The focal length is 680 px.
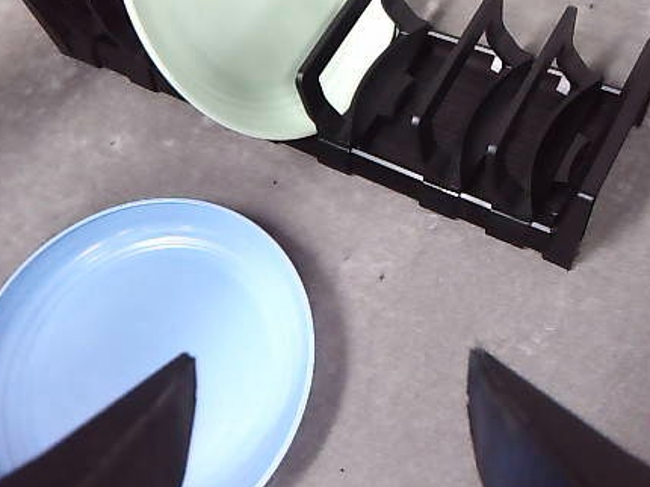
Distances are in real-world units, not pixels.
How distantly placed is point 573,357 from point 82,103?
371 mm

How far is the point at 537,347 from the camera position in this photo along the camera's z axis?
1.201 feet

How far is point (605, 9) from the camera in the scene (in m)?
0.453

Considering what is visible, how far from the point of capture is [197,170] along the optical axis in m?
0.453

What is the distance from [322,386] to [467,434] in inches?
3.15

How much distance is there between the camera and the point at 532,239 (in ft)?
1.252

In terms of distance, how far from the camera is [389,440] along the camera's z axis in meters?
0.358

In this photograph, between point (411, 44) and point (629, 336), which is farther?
point (411, 44)

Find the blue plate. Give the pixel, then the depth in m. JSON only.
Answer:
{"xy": [136, 357], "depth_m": 0.395}

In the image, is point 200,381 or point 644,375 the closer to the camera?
point 644,375

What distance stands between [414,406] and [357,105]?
7.02 inches

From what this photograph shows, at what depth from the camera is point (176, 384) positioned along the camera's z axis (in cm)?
10.9

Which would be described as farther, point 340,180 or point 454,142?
point 340,180

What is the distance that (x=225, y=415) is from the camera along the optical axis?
0.372 metres

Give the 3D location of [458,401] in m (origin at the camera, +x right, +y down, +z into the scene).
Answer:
(0.070, 0.082, 0.361)

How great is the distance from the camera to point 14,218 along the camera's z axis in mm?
458

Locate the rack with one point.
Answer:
(498,108)

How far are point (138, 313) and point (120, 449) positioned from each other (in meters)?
0.328

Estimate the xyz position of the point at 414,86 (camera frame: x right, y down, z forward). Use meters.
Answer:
(0.058, -0.101, 0.434)
